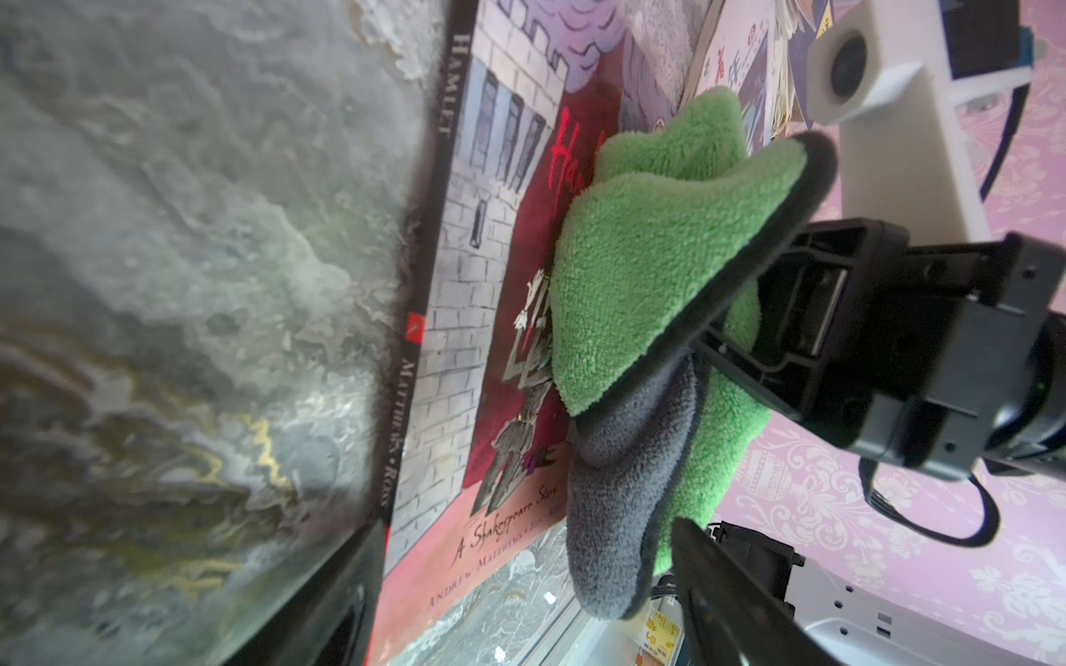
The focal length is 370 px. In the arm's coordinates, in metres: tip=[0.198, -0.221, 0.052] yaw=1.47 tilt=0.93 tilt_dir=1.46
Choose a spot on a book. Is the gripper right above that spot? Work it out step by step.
Book: at (478, 346)
Going straight down, the gripper lands at: (431, 467)
Gap right in the picture ≈ 0.023 m
Gap up in the picture ≈ 0.029 m
Picture right, in the arm's axes = (cos(yaw), sin(yaw)) = (cos(1.47), sin(1.47)) = (0.101, 0.995)
Picture up, in the arm's axes = (-sin(yaw), cos(yaw)) = (-0.995, 0.101)
Move = gap right × picture right + gap up × picture up = 0.023 × (0.101, 0.995) + 0.029 × (-0.995, 0.101) = (-0.027, 0.026) m
Goal = tip + move = (0.198, -0.221) + (-0.027, 0.026) = (0.171, -0.195) m
Length of the move = √((-0.027)² + 0.026²) = 0.037 m
Lined up (within 0.02 m)? 0.037 ≥ 0.02, so no
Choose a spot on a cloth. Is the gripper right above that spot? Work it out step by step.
Cloth: at (662, 276)
Going straight down, the gripper lands at: (431, 467)
Gap right in the picture ≈ 0.052 m
Gap up in the picture ≈ 0.052 m
Picture right, in the arm's axes = (cos(yaw), sin(yaw)) = (cos(1.47), sin(1.47)) = (0.101, 0.995)
Picture up, in the arm's axes = (-sin(yaw), cos(yaw)) = (-0.995, 0.101)
Move = gap right × picture right + gap up × picture up = 0.052 × (0.101, 0.995) + 0.052 × (-0.995, 0.101) = (-0.046, 0.057) m
Goal = tip + move = (0.198, -0.221) + (-0.046, 0.057) = (0.152, -0.164) m
Length of the move = √((-0.046)² + 0.057²) = 0.073 m
Lined up (within 0.02 m)? 0.073 ≥ 0.02, so no
